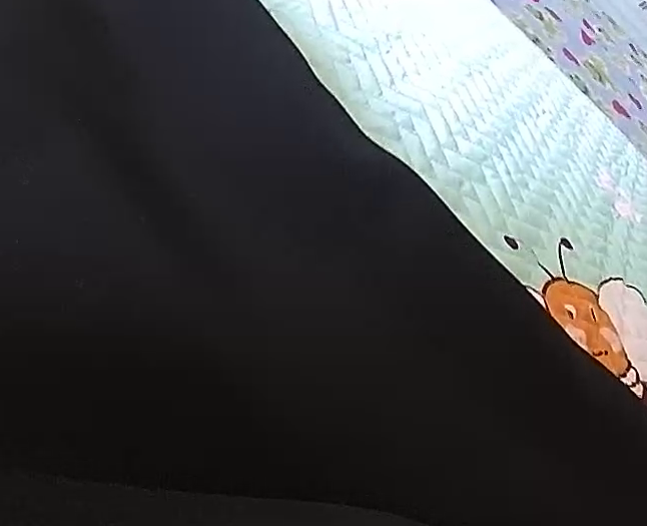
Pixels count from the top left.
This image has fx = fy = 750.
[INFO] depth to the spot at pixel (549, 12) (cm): 84
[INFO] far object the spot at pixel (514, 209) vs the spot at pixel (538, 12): spot at pixel (538, 12)
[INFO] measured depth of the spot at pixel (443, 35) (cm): 48
